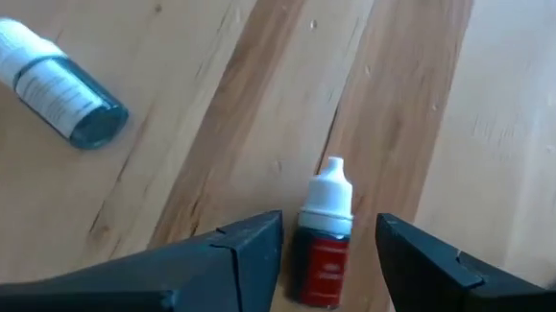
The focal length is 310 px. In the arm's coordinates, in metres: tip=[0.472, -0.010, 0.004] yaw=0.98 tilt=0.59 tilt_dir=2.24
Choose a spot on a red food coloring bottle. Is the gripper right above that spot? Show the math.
Red food coloring bottle: pixel (325, 250)
Where the gripper would land: (333, 222)
Error right in the picture ~ -0.006 m
Error up in the picture ~ -0.009 m
Picture right, in the arm's axes = (cos(yaw), sin(yaw)) = (cos(0.98), sin(0.98)) = (0.557, 0.830)
Picture up, in the arm's axes = (-sin(yaw), cos(yaw)) = (-0.830, 0.557)
Move = error right * picture right + error up * picture up = -0.006 * (0.557, 0.830) + (-0.009) * (-0.830, 0.557) = (0.004, -0.010) m
New position = tip + move = (0.472, -0.010) + (0.004, -0.010) = (0.476, -0.020) m
Distance to move = sqrt(0.004**2 + (-0.010)**2) = 0.011 m
Lined up (within 0.02 m)? 0.011 < 0.02, so yes
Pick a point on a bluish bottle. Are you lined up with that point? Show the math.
Bluish bottle: pixel (57, 80)
Where the gripper would land: (333, 222)
Error right in the picture ~ -0.084 m
Error up in the picture ~ 0.037 m
Picture right, in the arm's axes = (cos(yaw), sin(yaw)) = (cos(0.98), sin(0.98)) = (0.557, 0.830)
Picture up, in the arm's axes = (-sin(yaw), cos(yaw)) = (-0.830, 0.557)
Move = error right * picture right + error up * picture up = -0.084 * (0.557, 0.830) + 0.037 * (-0.830, 0.557) = (-0.077, -0.049) m
New position = tip + move = (0.472, -0.010) + (-0.077, -0.049) = (0.395, -0.059) m
Distance to move = sqrt((-0.077)**2 + (-0.049)**2) = 0.091 m
Lined up (within 0.02 m)? 0.091 >= 0.02, so no
